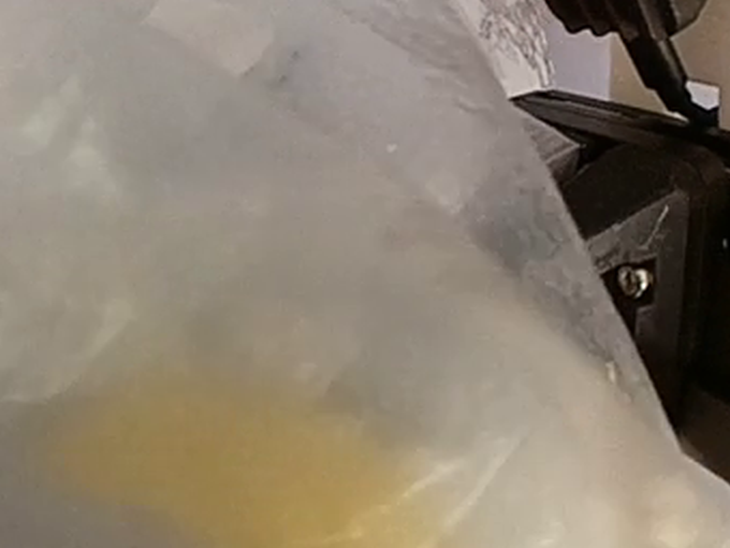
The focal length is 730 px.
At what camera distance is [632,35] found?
0.122 meters

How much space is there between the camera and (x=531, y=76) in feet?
1.492

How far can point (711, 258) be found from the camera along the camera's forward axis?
135 millimetres

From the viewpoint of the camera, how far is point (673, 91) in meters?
0.137

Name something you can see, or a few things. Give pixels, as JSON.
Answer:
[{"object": "bag", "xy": [106, 258]}]

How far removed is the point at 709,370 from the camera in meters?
0.145

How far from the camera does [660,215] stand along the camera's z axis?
12.6 cm

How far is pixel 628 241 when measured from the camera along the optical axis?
127 mm
